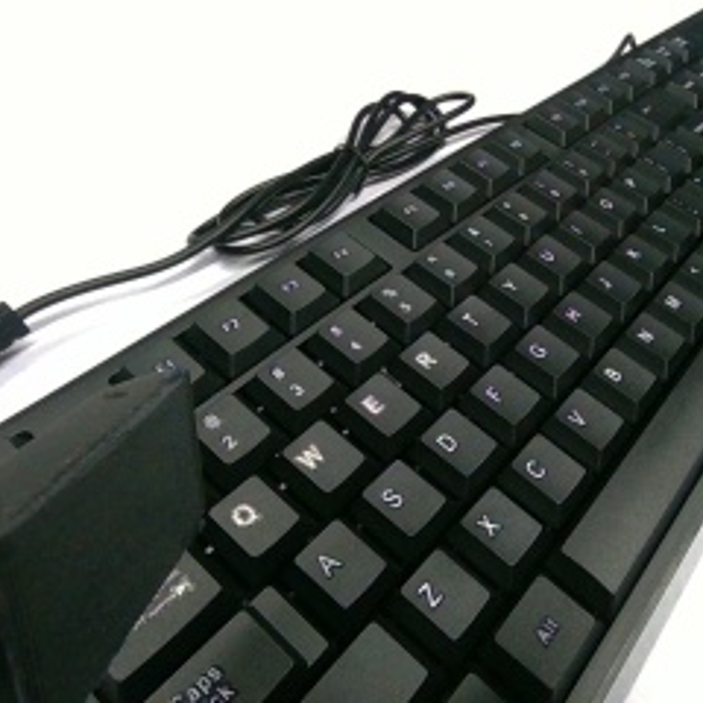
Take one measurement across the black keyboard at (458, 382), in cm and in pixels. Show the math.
Real span: about 13.8 cm
Endpoints: (357, 213), (623, 658)
Span in pixels = sqrt((623 - 357)^2 + (658 - 213)^2) = 518 px
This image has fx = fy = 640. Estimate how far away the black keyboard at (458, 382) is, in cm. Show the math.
Distance from the camera = focal length * real span / span in pixels = 640 * 13.8 / 518 = 17.1 cm
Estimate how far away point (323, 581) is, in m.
0.122
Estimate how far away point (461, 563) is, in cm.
13.0
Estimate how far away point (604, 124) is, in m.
0.256
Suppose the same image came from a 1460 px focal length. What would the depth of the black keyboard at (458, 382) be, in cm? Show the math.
Distance from the camera = focal length * real span / span in pixels = 1460 * 13.8 / 518 = 38.9 cm
